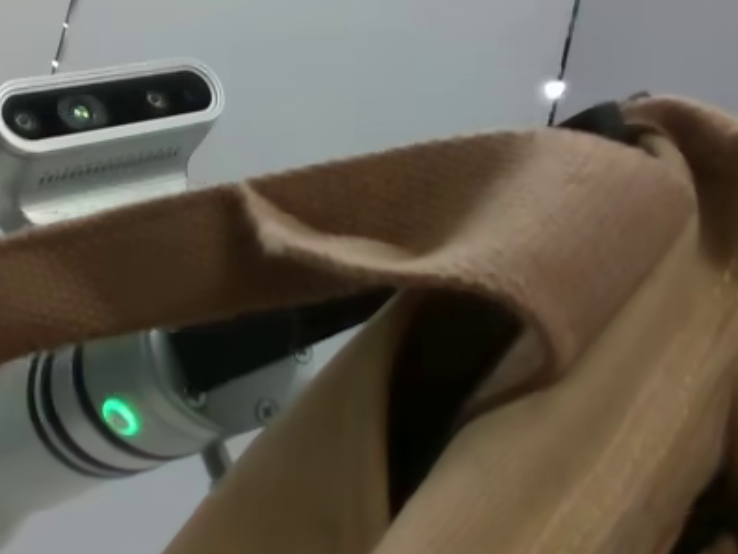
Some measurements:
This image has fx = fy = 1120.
What's the range from the camera to point (62, 36), in mm? About 780 millimetres
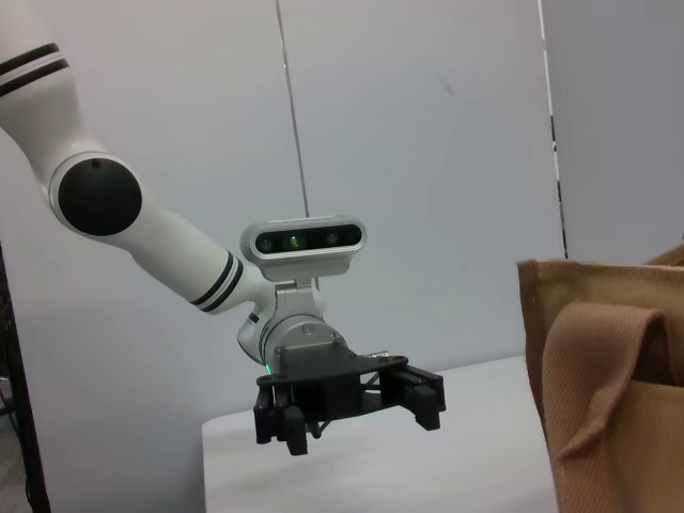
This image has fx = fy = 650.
What's the range from the camera to point (252, 480), in mm? About 724 millimetres
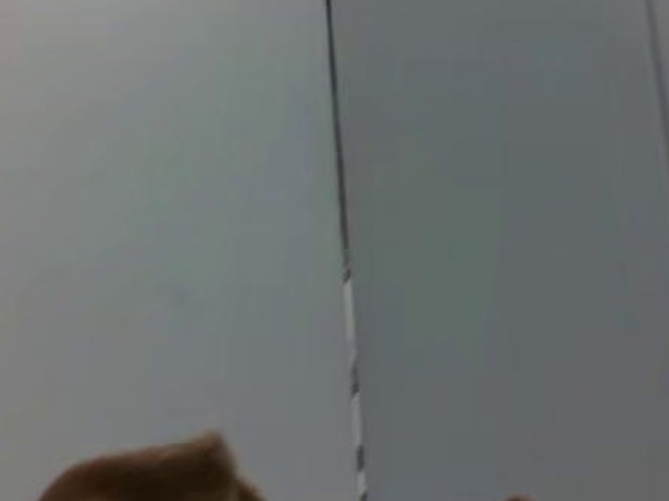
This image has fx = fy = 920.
What's the range from the camera to point (596, 425), in mm? About 598 millimetres
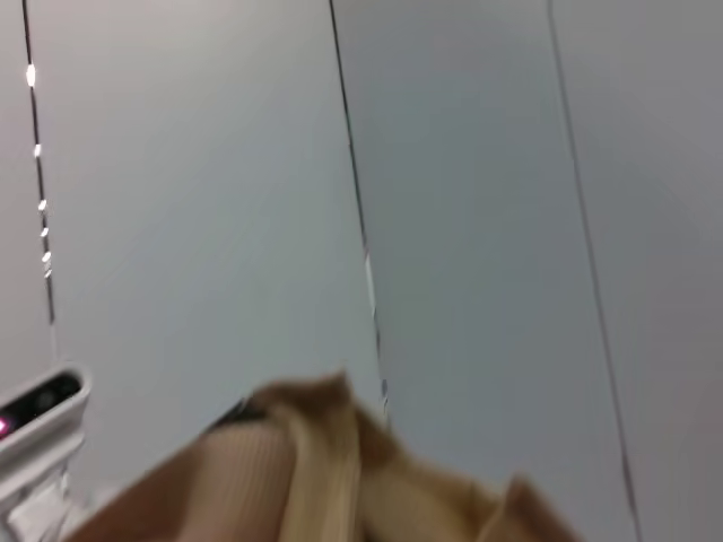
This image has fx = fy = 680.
What's the range from the camera to point (496, 254), in mm? About 731 millimetres
